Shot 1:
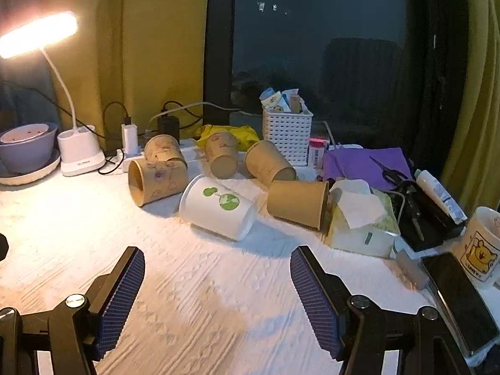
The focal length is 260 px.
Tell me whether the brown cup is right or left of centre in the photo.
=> left
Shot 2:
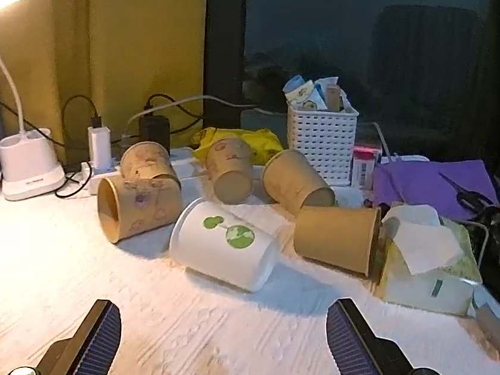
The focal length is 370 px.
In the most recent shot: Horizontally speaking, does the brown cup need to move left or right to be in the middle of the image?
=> right
